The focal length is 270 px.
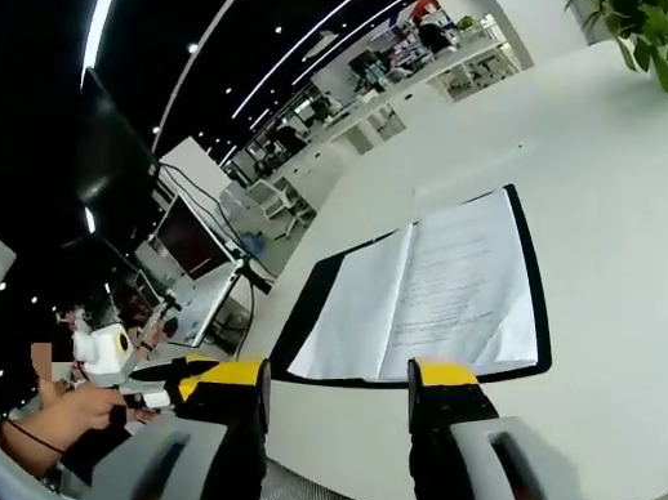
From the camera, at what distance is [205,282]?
78.6 centimetres

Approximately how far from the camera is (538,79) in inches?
21.77

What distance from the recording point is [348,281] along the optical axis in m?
0.527

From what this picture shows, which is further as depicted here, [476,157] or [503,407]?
[476,157]

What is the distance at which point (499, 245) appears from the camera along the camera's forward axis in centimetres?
31.6

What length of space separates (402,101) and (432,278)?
227.9cm

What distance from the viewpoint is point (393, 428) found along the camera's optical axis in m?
0.247

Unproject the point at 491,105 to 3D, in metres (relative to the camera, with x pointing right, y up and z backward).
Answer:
(0.497, 0.453, -0.660)

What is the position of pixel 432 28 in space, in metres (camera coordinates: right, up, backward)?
(1.592, 3.543, -3.076)

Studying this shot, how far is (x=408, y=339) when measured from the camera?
0.319m

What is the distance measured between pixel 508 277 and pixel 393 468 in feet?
0.809

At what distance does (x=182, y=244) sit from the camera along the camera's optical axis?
748 millimetres

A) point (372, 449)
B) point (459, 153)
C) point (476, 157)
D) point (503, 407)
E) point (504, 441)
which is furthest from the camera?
point (459, 153)

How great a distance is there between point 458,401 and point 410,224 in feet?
1.473

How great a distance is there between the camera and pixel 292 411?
0.365m

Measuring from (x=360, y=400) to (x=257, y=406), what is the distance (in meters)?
0.282

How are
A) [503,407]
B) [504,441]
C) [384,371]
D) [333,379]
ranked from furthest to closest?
[333,379] > [384,371] > [503,407] > [504,441]

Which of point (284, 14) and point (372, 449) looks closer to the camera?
point (372, 449)

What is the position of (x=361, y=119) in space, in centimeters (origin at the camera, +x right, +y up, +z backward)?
(27.0, 126.7, -241.4)

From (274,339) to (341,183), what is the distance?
2.425 ft

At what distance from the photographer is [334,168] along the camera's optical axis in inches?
110.24

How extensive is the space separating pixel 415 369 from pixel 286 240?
11.779 feet
